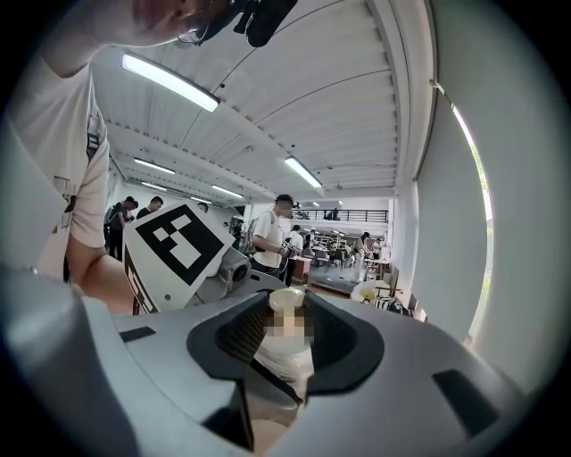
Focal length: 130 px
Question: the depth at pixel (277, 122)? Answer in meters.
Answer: Approximately 1.70 meters.

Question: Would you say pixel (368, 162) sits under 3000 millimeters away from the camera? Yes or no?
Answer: Yes.

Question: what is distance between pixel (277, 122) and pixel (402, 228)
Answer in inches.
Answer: Approximately 111 inches.

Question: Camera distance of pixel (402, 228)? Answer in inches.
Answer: Approximately 81 inches.

